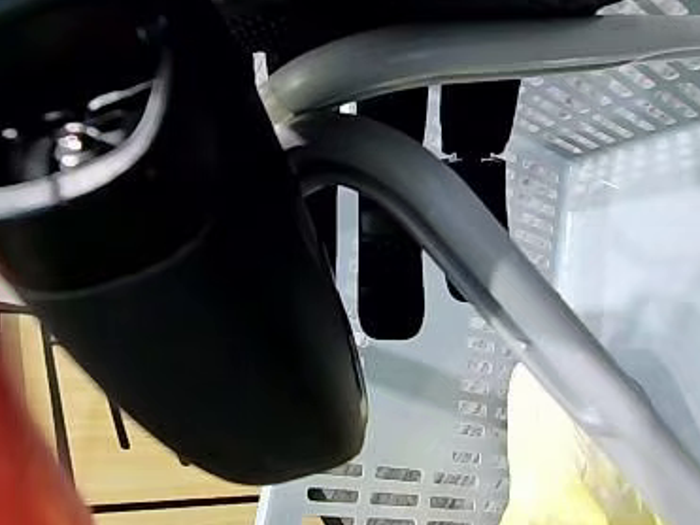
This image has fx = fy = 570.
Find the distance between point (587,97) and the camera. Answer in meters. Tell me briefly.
From the lens, point (587,97) is about 0.342 meters away.
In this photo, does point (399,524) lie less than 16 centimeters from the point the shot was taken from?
No.
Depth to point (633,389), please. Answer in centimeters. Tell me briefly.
From where the picture was taken, point (633,389) is about 10.1 centimeters away.
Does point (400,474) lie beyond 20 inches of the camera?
No.
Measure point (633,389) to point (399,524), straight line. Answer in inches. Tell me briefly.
A straight line from point (633,389) to point (399,524) would be 10.5 inches long.
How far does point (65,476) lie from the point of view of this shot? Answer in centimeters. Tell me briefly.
Looking through the camera, point (65,476) is about 8.3 centimeters away.
